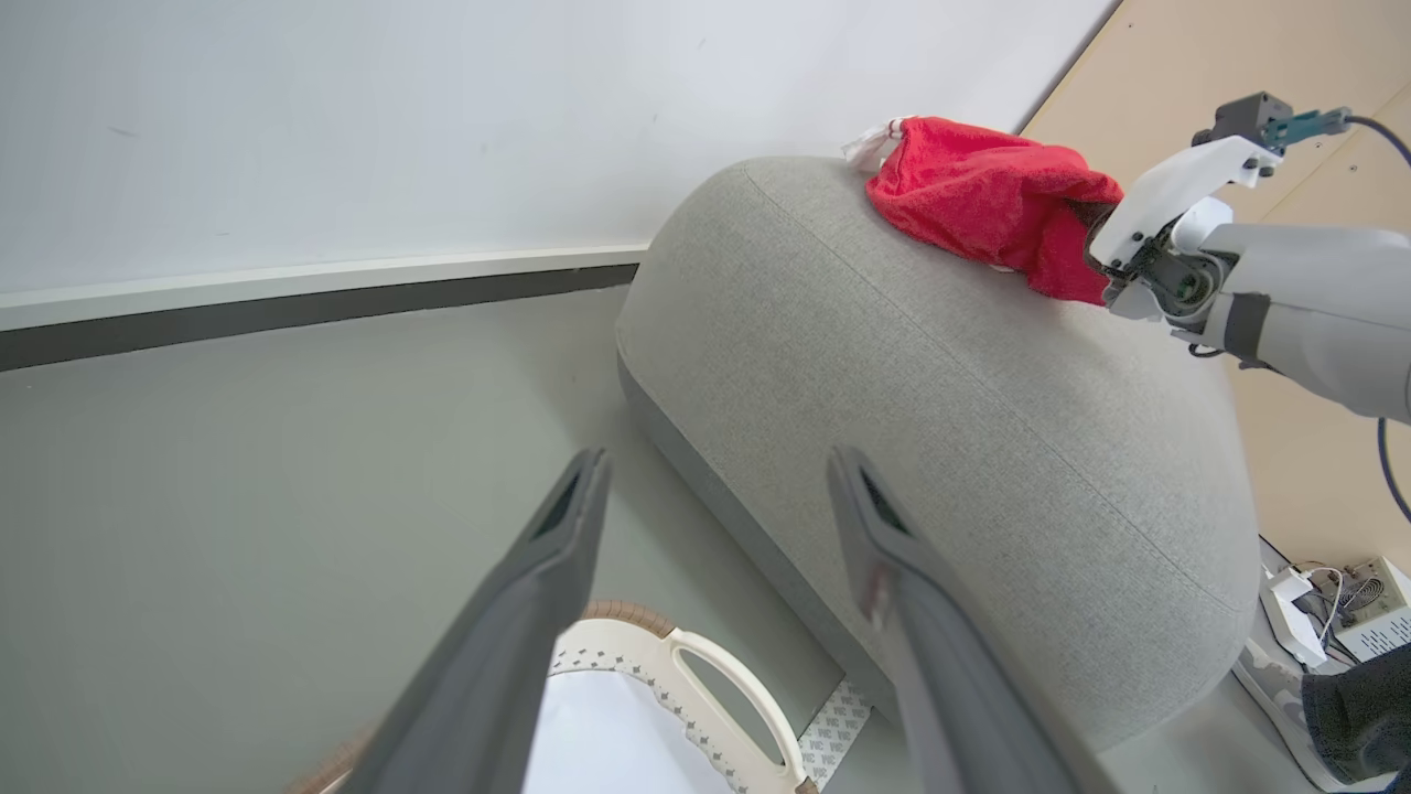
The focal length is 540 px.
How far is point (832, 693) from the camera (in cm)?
53.1
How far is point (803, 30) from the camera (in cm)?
69.2
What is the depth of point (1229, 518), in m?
0.359
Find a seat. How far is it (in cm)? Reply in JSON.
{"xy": [938, 388], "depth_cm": 37.6}
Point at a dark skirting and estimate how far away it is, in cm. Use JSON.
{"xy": [310, 303], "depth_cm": 52.6}
